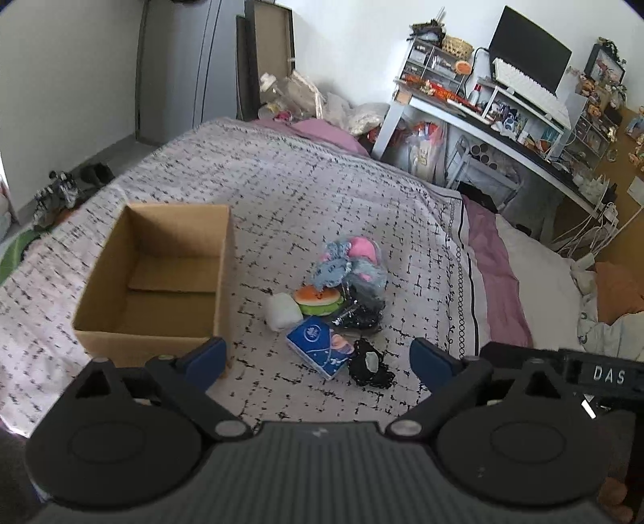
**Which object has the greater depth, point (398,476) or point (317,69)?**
point (317,69)

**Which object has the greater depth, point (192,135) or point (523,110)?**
point (523,110)

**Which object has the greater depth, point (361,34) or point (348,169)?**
point (361,34)

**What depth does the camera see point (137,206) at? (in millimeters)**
345 millimetres

